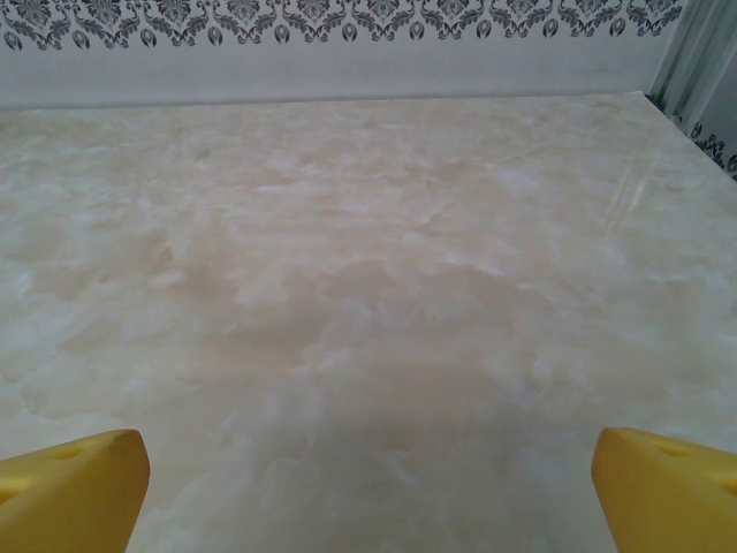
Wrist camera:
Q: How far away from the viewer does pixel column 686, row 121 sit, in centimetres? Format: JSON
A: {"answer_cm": 41.6}
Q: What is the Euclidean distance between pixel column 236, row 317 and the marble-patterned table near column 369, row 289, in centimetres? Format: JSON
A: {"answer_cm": 6.9}
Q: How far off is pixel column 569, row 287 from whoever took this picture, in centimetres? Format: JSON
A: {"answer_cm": 23.7}
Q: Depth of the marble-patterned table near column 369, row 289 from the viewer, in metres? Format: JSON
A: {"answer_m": 0.238}
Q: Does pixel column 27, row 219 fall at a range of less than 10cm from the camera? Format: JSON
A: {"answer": false}
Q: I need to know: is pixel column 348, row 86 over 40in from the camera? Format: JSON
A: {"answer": false}
